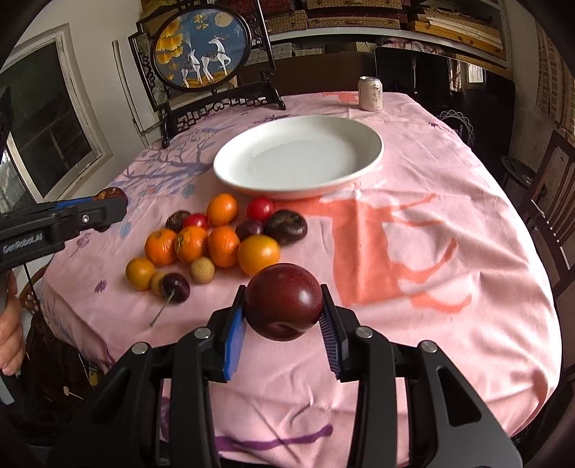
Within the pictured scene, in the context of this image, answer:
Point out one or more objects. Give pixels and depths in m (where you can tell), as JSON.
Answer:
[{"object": "drink can", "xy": [371, 94], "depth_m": 0.438}, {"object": "dark red plum", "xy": [283, 300], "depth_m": 0.092}, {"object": "white plate", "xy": [298, 157], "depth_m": 0.330}, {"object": "framed deer screen", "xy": [201, 50]}, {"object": "cherry", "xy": [176, 287], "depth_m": 0.180}]

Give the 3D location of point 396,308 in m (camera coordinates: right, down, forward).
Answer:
(0.080, 0.053, 0.138)

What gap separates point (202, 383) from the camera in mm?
50

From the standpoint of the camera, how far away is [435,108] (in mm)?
1847

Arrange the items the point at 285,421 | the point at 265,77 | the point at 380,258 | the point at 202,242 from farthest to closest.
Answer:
the point at 265,77 → the point at 202,242 → the point at 380,258 → the point at 285,421

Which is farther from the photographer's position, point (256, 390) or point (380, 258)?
point (380, 258)

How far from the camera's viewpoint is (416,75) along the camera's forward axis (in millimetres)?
2014

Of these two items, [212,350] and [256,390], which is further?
[256,390]

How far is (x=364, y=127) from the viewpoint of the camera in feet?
1.043

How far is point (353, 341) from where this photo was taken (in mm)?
72

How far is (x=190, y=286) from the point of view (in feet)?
0.667

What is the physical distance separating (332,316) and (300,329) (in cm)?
1.8

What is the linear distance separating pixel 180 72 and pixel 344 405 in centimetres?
77.7

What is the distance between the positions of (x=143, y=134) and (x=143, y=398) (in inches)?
68.88

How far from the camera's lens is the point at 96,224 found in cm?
11.3

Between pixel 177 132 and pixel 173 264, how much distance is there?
1.884 ft

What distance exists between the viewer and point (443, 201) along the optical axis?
216mm

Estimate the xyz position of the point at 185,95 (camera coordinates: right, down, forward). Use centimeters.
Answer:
(-70.4, -98.9, 122.1)
